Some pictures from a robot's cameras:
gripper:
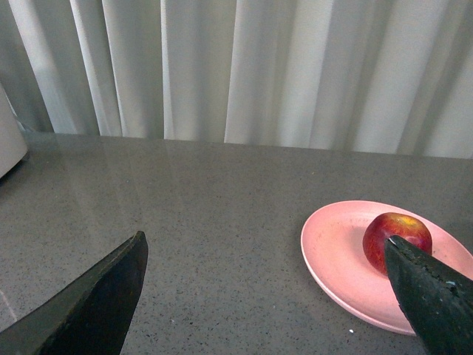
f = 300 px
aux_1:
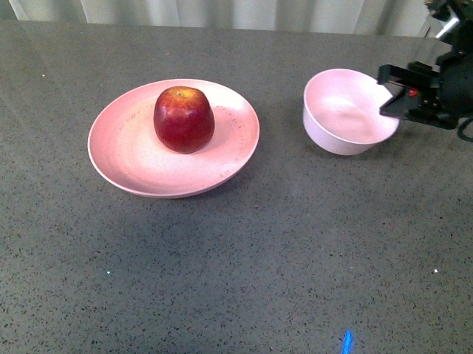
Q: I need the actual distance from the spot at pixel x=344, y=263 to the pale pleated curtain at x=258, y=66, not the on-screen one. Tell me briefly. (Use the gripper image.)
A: Just about 17.2 inches.
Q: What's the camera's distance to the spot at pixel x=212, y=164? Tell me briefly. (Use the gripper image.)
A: Roughly 25.7 inches.
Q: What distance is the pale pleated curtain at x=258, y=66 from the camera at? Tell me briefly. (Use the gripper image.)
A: 24.8 inches or so.
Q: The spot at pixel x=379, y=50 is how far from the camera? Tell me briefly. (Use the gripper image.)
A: It's 23.5 inches away.
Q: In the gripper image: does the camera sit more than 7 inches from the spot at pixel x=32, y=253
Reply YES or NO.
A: YES.
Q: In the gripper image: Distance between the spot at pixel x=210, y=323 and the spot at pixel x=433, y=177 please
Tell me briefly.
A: Looks like 21.4 inches.
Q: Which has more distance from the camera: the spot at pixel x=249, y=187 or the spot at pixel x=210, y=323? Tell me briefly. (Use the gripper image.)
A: My answer is the spot at pixel x=249, y=187.
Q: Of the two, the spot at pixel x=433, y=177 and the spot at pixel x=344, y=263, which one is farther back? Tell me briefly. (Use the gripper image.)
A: That would be the spot at pixel x=433, y=177.
